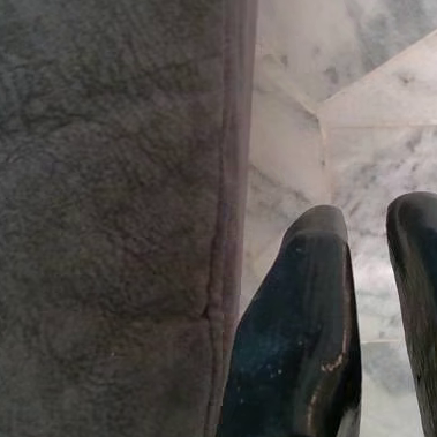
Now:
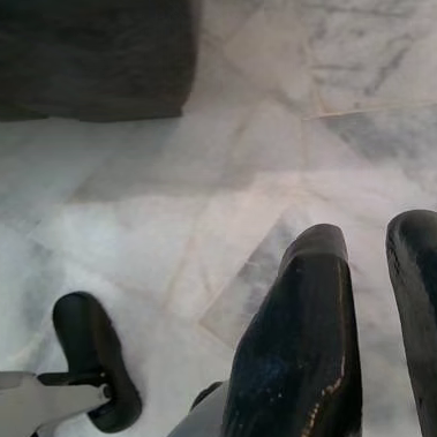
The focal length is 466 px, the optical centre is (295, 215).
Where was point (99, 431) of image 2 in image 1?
out of view
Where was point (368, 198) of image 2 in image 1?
out of view
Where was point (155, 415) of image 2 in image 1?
out of view
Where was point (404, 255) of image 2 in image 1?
on the gripper
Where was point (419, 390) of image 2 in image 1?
on the gripper
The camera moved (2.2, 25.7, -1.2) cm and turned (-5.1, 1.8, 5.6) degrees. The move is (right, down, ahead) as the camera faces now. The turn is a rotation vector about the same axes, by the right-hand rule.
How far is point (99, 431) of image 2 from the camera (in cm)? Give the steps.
Same point in image 1: out of view, so can't triangulate
Estimated depth: about 63.6 cm
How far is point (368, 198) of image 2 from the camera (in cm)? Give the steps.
Same point in image 1: out of view, so can't triangulate
Estimated depth: about 64.9 cm
